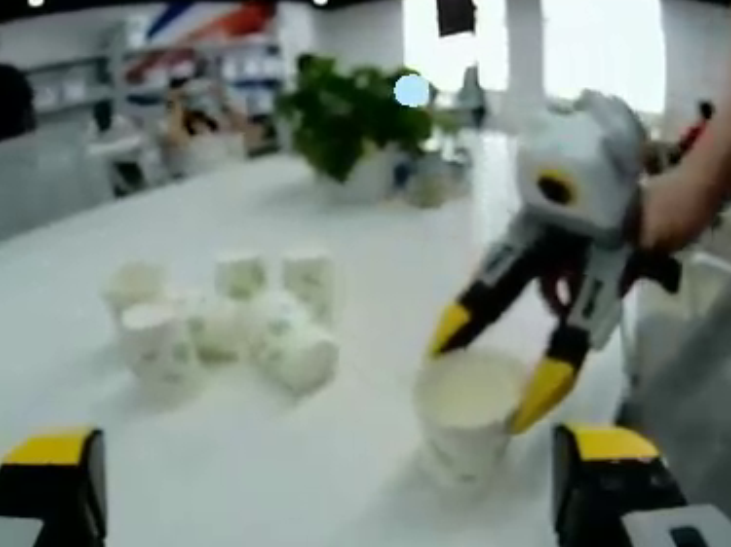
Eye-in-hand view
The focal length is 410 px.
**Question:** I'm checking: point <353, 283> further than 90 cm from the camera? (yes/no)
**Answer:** no

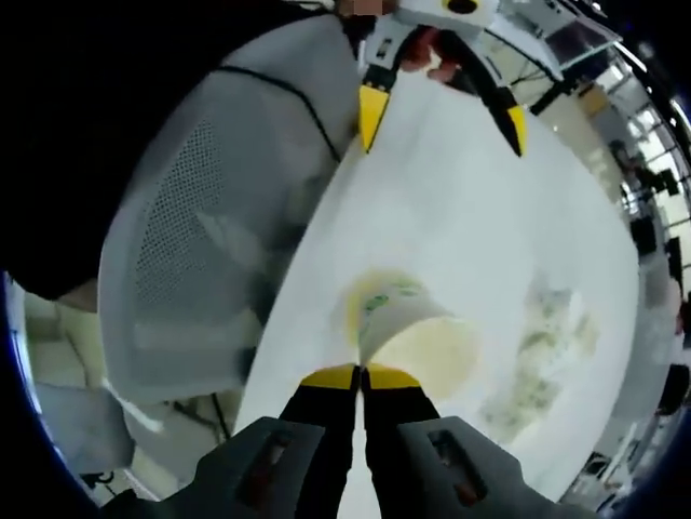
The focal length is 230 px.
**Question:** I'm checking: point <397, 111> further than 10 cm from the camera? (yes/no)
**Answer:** yes

